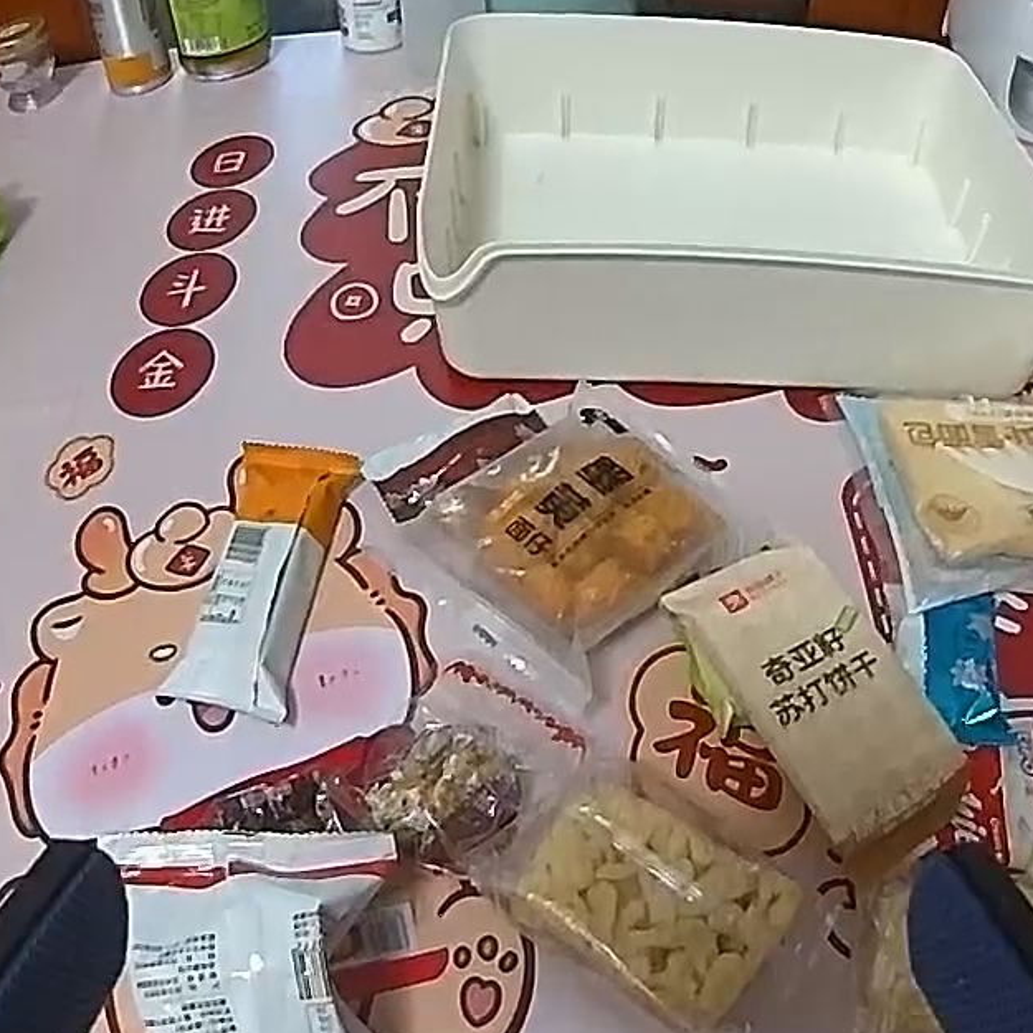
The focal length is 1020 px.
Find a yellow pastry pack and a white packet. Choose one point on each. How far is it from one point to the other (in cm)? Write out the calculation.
Yellow pastry pack: at (577, 528), depth ~ 37.0 cm
White packet: at (268, 1015), depth ~ 26.6 cm
Gap across the image ~ 17.1 cm
Depth gap = 37.0 - 26.6 = 10.4 cm
Total distance = sqrt(gap across the image**2 + depth gap**2) = sqrt(17.1**2 + 10.4**2) = 20.0 cm
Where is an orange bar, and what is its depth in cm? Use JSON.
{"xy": [268, 577], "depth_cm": 38.9}
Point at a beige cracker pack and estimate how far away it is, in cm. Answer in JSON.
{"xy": [818, 685], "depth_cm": 34.5}
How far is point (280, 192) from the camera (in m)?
0.581
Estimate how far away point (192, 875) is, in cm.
29.1
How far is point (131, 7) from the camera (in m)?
0.624
